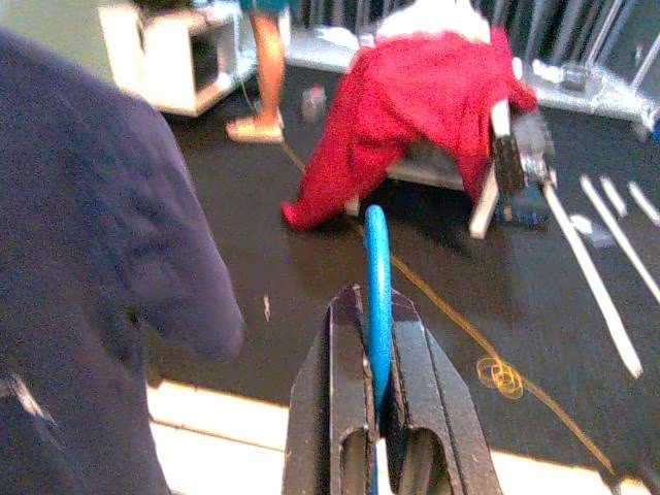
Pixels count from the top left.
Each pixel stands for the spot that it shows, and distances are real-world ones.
Based on this photo, what's the distance between point (532, 426) and point (496, 161)?
about 59.0 cm
Could you estimate how far point (335, 165) is from the camera?
about 114.0 cm
How far does the camera sit from point (522, 152)?
about 105.0 cm
What's the camera depth reading for point (621, 385)?
about 96.9 cm
Quick one: point (325, 370) nearer the lens than point (394, 90)? Reply YES or NO.
YES
From where this photo was taken, how far away is point (496, 161)?
about 98.9 cm
